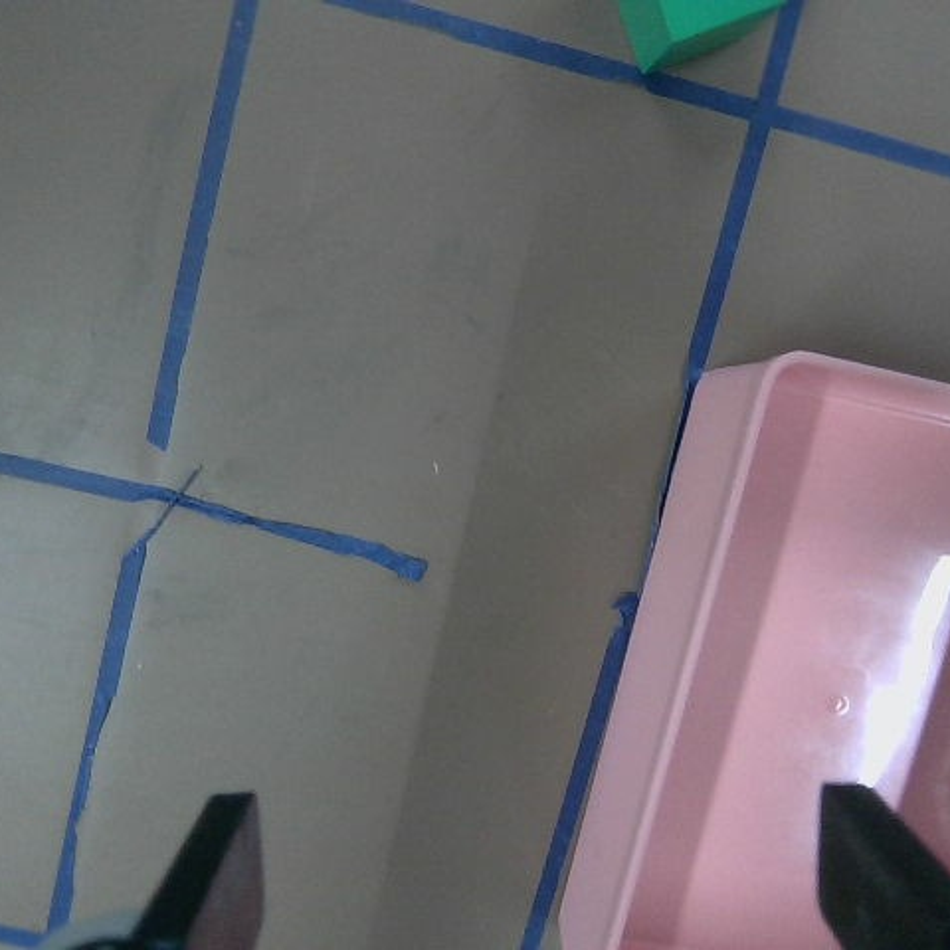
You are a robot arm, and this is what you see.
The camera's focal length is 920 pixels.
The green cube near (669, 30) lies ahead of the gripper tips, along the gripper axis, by 0.231 m.
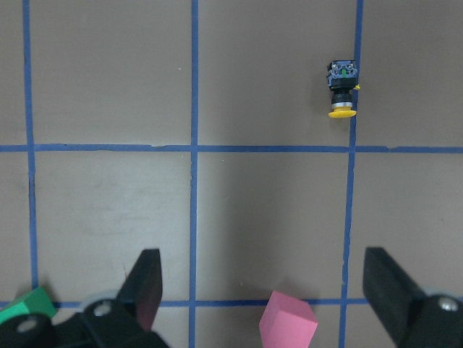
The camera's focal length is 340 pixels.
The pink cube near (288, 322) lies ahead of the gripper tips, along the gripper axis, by 0.270 m.
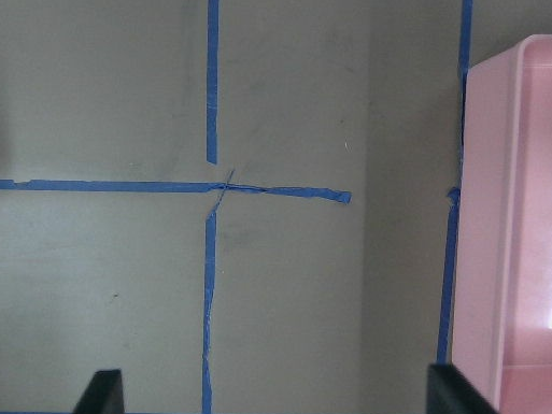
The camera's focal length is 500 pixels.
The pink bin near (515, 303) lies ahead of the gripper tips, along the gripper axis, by 0.332 m.
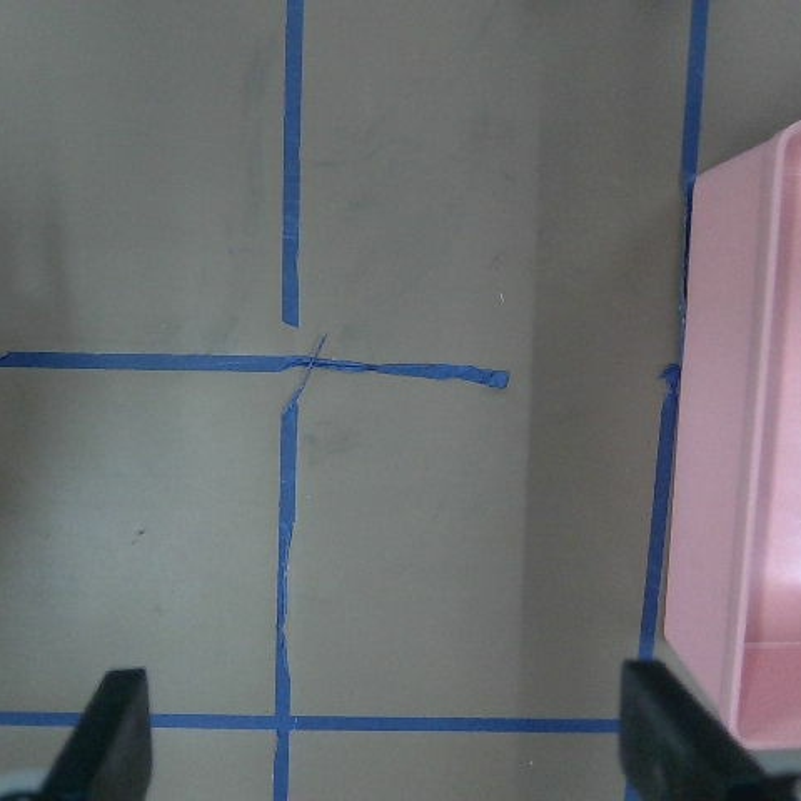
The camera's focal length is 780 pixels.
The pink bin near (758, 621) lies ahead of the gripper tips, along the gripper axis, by 0.332 m.
